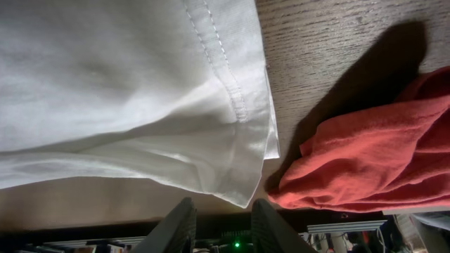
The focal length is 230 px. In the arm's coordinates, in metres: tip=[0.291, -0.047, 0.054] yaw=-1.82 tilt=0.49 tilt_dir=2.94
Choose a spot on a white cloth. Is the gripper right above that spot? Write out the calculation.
White cloth: pixel (136, 98)
Spot straight below the gripper: (220, 106)
Offset right in the picture ≈ -0.045 m
Offset up in the picture ≈ 0.009 m
Picture right, in the arm's axes = (cos(yaw), sin(yaw)) = (cos(-1.82), sin(-1.82)) = (-0.247, -0.969)
Picture up, in the arm's axes = (-sin(yaw), cos(yaw)) = (0.969, -0.247)
Move = offset right × picture right + offset up × picture up = -0.045 × (-0.247, -0.969) + 0.009 × (0.969, -0.247) = (0.020, 0.041) m
New position = tip + move = (0.291, -0.047) + (0.020, 0.041) = (0.311, -0.006) m
Distance to move = √(0.020² + 0.041²) = 0.046 m
Lined up (within 0.02 m)? 0.046 ≥ 0.02, so no
